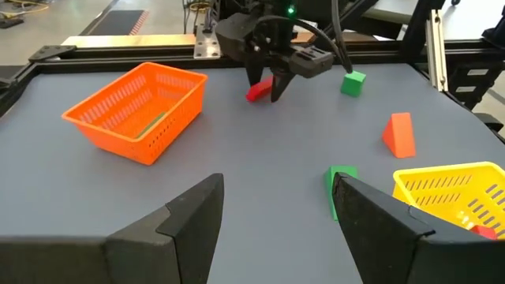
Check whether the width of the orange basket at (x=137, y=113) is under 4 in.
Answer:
no
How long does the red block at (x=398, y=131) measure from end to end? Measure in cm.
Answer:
about 5.8 cm
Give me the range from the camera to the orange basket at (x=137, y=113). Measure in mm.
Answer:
about 385 mm
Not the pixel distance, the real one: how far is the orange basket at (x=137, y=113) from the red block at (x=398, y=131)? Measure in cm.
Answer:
about 37.1 cm
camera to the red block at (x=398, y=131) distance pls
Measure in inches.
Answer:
about 13.1 in
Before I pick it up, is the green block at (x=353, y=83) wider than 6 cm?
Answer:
no
